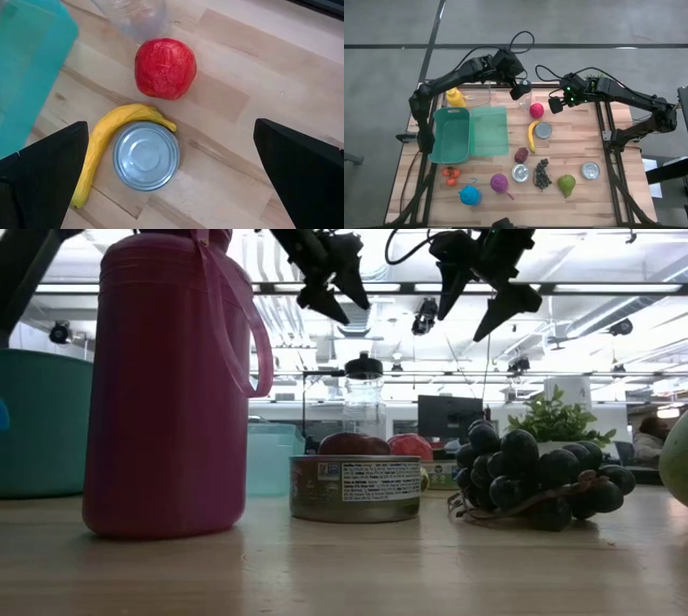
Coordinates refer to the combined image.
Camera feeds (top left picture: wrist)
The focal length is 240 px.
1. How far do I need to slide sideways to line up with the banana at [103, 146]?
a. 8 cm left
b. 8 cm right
a. 8 cm left
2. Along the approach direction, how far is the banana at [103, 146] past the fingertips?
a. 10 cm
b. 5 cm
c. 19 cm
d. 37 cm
c. 19 cm
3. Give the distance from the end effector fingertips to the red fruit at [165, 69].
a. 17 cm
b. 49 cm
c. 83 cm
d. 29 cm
a. 17 cm
